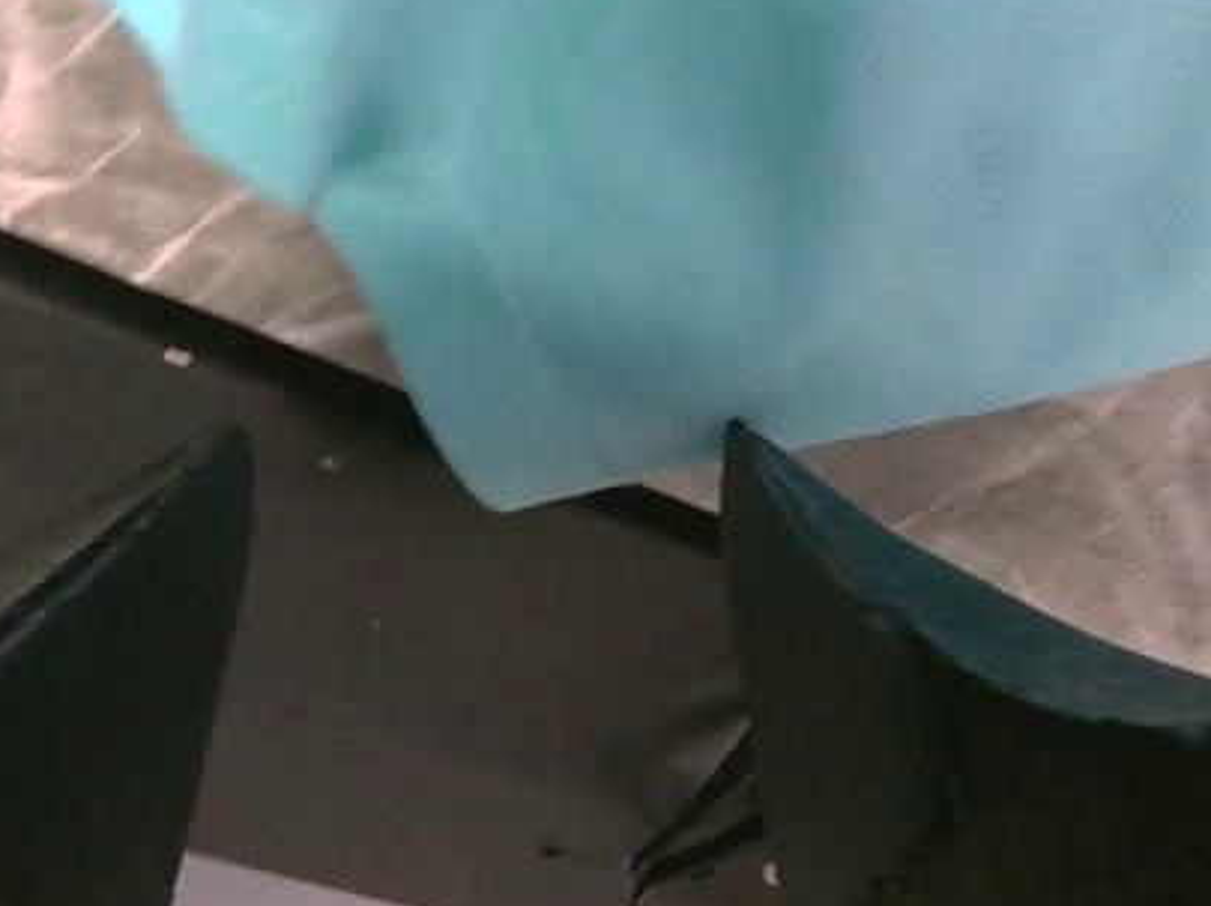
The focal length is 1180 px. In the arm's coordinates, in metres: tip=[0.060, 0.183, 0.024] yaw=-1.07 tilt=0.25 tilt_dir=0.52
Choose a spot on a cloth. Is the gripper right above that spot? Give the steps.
Cloth: at (814, 22)
Where the gripper would land: (483, 435)
Offset right in the image: about 0.037 m
Offset up in the image: about 0.053 m
Image right, in the arm's axes = (cos(yaw), sin(yaw)) = (cos(-1.07), sin(-1.07)) = (0.480, -0.877)
Image up, in the arm's axes = (-sin(yaw), cos(yaw)) = (0.877, 0.480)
Move = offset right * image right + offset up * image up = 0.037 * (0.480, -0.877) + 0.053 * (0.877, 0.480) = (0.064, -0.007) m
Target = tip + move = (0.060, 0.183) + (0.064, -0.007) = (0.124, 0.176) m
Length of the move = sqrt(0.064^2 + (-0.007)^2) = 0.064 m
Lined up (within 0.02 m)? 0.064 >= 0.02, so no
